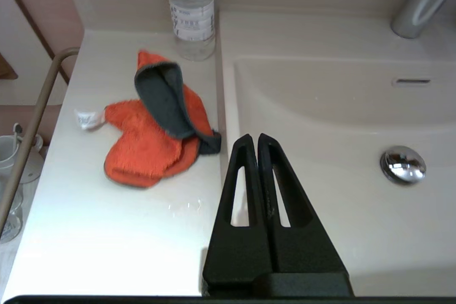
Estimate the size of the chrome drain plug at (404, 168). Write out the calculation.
Real size ≈ 6.5 cm
Edges: (393, 146), (412, 184)
Size in the image = √((412 - 393)² + (184 - 146)²) = 42 px
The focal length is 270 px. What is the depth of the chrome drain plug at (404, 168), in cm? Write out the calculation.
Depth = focal length · real size / size in the image = 270 · 6.5 / 42 = 41.8 cm
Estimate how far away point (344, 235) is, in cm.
36.6
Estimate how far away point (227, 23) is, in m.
0.414
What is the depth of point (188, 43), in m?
0.415
